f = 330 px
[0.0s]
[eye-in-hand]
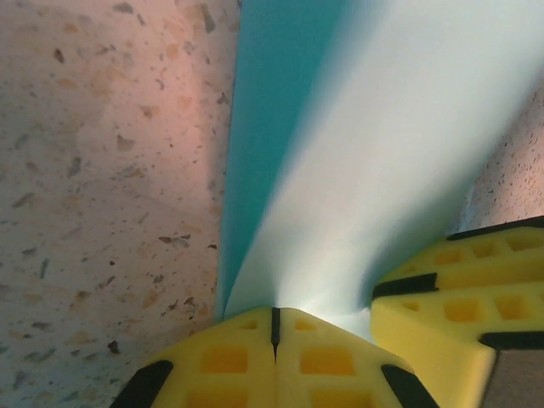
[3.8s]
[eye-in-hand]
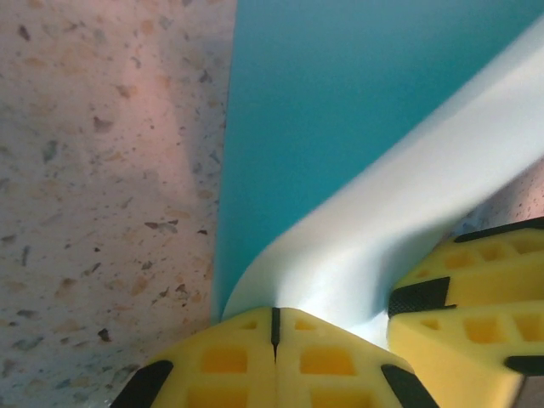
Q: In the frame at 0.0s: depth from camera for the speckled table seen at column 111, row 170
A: That's 5.9 centimetres.
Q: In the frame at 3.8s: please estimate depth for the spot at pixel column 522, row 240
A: Its depth is about 12.2 centimetres.
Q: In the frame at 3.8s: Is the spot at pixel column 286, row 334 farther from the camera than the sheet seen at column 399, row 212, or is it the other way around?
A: The sheet seen at column 399, row 212 sits farther back.
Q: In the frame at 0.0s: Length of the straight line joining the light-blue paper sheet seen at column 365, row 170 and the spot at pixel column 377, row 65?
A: Roughly 2.8 centimetres.
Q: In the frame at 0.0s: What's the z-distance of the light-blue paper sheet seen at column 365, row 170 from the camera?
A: That's 9.6 centimetres.
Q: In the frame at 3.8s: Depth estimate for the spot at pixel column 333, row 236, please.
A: 9.6 centimetres.
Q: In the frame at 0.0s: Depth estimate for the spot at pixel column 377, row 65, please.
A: 8.7 centimetres from the camera.
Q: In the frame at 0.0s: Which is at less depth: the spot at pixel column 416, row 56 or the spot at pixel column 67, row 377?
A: The spot at pixel column 67, row 377, I think.
